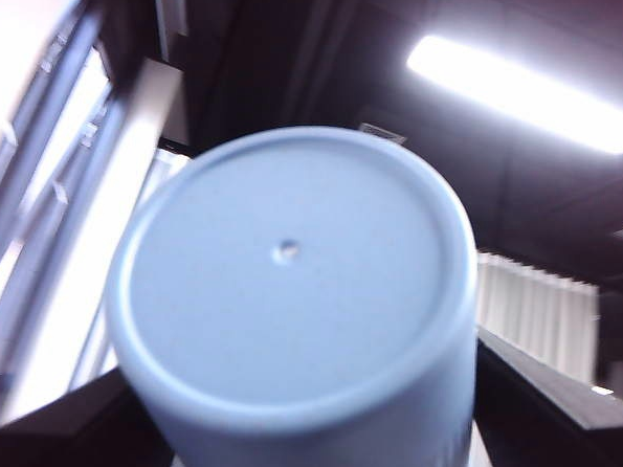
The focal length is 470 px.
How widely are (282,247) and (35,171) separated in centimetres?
273.2

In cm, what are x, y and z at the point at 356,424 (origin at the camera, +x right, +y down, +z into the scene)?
(0.6, 2.6, 6.5)

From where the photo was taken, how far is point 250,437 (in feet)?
0.211

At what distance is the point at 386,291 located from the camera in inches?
2.89

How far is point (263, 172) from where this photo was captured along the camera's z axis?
0.297 feet

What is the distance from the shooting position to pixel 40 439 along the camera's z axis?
7.0 cm

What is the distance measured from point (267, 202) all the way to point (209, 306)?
2.2cm

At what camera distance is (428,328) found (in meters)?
0.069

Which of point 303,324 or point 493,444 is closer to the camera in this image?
point 303,324

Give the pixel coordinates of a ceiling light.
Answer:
[529,91]

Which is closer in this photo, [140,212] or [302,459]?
[302,459]

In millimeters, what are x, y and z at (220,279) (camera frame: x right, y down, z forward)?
(-15, 7, 78)

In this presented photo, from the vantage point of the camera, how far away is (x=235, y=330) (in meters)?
0.073

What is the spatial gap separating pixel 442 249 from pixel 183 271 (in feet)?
0.140

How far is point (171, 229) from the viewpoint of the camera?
8.5 cm

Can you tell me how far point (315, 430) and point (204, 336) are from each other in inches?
0.86

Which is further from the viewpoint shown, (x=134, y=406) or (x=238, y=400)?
(x=134, y=406)

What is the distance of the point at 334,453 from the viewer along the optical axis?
6.7cm
